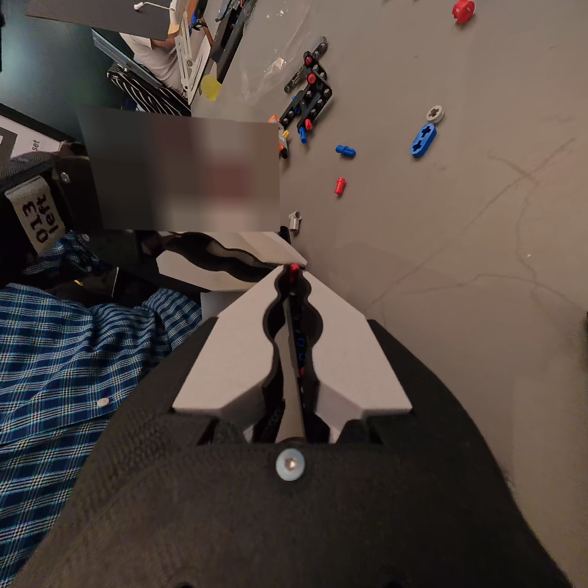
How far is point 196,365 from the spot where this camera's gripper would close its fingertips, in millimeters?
91

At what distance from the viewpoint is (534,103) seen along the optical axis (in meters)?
0.098

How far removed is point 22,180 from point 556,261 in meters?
0.244

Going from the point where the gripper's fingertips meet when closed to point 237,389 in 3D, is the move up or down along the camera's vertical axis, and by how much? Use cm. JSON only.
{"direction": "down", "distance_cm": 4.1}

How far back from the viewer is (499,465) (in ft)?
0.277

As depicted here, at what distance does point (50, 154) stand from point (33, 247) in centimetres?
6.4

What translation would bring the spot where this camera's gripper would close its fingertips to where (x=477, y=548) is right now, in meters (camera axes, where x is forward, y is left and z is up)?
(-0.113, -0.029, -0.056)

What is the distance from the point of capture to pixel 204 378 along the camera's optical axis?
0.233ft

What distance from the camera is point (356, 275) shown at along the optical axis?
0.146 meters

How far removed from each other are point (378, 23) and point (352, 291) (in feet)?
0.641

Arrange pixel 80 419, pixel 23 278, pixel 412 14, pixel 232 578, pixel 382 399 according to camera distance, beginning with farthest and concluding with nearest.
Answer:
pixel 23 278 > pixel 80 419 > pixel 412 14 > pixel 382 399 > pixel 232 578

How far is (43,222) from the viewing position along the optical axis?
0.146 m

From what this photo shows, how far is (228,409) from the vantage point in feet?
0.208

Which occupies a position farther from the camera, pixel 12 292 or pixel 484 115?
pixel 12 292

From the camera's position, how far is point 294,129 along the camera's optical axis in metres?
0.235

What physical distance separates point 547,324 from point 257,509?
0.103 meters

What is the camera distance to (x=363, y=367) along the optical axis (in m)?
0.075

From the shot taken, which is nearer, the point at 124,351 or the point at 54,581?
the point at 54,581

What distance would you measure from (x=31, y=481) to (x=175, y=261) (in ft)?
0.785

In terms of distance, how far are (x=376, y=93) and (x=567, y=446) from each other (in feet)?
0.663

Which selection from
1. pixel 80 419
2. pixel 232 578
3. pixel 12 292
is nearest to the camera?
pixel 232 578

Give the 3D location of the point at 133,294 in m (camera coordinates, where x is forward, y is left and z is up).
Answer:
(0.531, 0.345, -0.002)

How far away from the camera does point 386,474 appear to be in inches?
1.90

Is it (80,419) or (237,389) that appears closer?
(237,389)

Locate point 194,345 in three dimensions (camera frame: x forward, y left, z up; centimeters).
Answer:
(8.2, 3.3, -1.7)

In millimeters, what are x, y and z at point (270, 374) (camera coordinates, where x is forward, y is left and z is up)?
(72, 7, -24)

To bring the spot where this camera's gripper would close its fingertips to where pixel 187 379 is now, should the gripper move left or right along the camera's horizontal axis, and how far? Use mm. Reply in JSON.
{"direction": "left", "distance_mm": 31}
